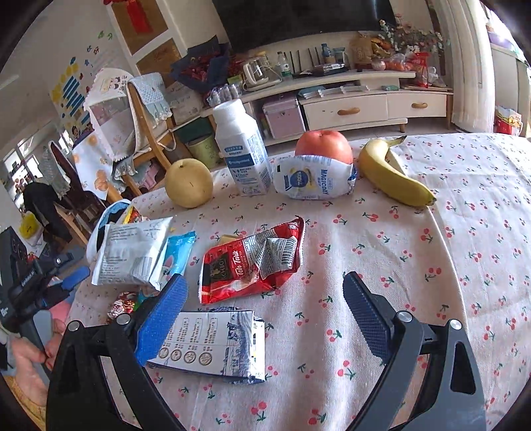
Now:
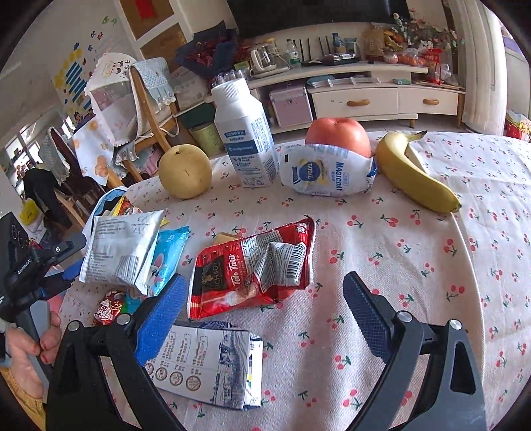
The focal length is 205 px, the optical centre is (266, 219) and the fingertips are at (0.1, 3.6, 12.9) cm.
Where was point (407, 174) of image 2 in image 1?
[386, 176]
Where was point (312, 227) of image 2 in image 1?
[302, 224]
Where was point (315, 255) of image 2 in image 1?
[306, 248]
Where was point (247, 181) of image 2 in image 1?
[245, 190]
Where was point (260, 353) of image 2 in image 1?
[262, 332]
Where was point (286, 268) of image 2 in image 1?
[281, 257]
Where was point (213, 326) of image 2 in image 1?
[221, 310]
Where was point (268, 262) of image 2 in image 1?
[266, 254]
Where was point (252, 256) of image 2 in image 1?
[253, 251]
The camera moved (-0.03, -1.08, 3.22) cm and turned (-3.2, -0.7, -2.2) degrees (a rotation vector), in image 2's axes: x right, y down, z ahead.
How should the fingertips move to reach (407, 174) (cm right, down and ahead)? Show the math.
Same point in image 1: (386, 176)
Lens distortion: too large to triangulate
Estimated depth ≈ 16.5 cm
Right of the camera ≈ 14.0 cm
Down from the camera ≈ -4.5 cm
From the fingertips = (right, down, depth) - fingertips = (14.0, -4.5, 16.5) - (0.1, 3.6, 12.9) = (13.9, -8.1, 3.6) cm
Is that point where the fingertips would close? no
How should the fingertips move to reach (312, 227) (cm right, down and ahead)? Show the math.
Same point in image 1: (302, 224)
Lens distortion: small
Without the rotation = (302, 224) rotated by (3.2, 0.7, 2.2) degrees = (305, 214)
Parallax in y = 214 - 227 = -13 px
Pixels from centre = 214 - 219 = -5 px
Depth = (focal length * move down - pixels from centre * move ahead) / parallax = (205 * (-1.08) - (-5) * 3.22) / (-13) = (-221.4 - (-16.1)) / (-13) = -205.3 / (-13) = 15.8 cm
Right of the camera = (x - centre x) * depth / focal length = (312 - 266) * 15.8 / 205 = 3.5 cm
Down from the camera = (y - centre y) * depth / focal length = (227 - 219) * 15.8 / 205 = 0.6 cm
From the fingertips = (right, down, depth) - fingertips = (3.5, 0.6, 15.8) - (0.1, 3.6, 12.9) = (3.4, -3.0, 2.9) cm
Is that point where the fingertips would close? no
